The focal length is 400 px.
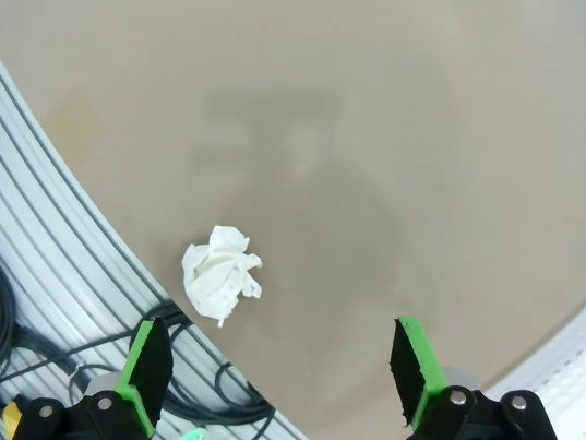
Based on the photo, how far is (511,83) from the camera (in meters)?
0.233

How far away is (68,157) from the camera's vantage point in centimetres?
23.7

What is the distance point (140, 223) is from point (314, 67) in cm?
14.9

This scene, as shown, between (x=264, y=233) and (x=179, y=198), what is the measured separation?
5.9 cm

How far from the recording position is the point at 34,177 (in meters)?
0.376

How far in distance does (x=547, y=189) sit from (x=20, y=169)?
51.3 cm

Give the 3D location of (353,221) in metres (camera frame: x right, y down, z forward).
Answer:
(0.038, 0.001, 0.251)

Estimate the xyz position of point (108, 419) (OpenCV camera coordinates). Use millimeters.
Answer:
(-44, 48, 80)

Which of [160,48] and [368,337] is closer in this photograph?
[160,48]

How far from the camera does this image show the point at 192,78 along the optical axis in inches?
9.06

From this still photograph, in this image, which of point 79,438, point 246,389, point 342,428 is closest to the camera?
point 79,438

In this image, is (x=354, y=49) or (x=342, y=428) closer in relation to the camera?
(x=354, y=49)

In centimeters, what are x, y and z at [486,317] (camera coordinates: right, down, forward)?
(14.5, 7.3, 26.8)

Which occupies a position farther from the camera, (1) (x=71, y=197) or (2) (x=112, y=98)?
(1) (x=71, y=197)

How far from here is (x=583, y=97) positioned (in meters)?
0.235

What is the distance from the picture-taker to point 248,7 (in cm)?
22.1

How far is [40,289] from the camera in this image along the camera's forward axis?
0.402m

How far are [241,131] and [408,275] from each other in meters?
0.144

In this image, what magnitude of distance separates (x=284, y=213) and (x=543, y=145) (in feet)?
0.630

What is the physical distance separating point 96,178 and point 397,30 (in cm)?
21.8

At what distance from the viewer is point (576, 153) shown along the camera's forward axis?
0.244 m

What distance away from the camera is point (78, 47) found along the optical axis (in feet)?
0.729

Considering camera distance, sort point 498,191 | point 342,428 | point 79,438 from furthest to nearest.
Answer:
1. point 342,428
2. point 498,191
3. point 79,438
